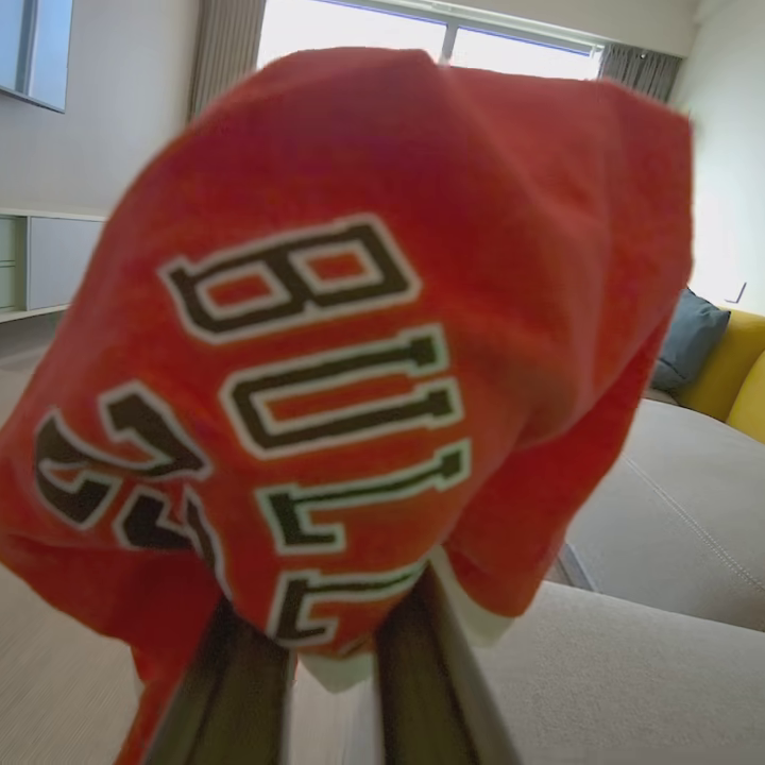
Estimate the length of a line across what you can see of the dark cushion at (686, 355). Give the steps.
True span ≈ 28.4 cm
Edges: (674, 390), (707, 302)
Span in the image = sqrt((707 - 674)^2 + (390 - 302)^2) = 94 px
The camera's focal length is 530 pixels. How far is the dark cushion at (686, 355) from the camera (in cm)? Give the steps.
Depth = focal length * true span / span in the image = 530 * 28.4 / 94 = 160.1 cm
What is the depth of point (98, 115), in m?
2.470
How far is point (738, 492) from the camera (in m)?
0.869
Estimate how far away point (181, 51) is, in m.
3.082
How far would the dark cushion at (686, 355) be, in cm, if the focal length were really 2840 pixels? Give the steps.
Depth = focal length * true span / span in the image = 2840 * 28.4 / 94 = 858.0 cm
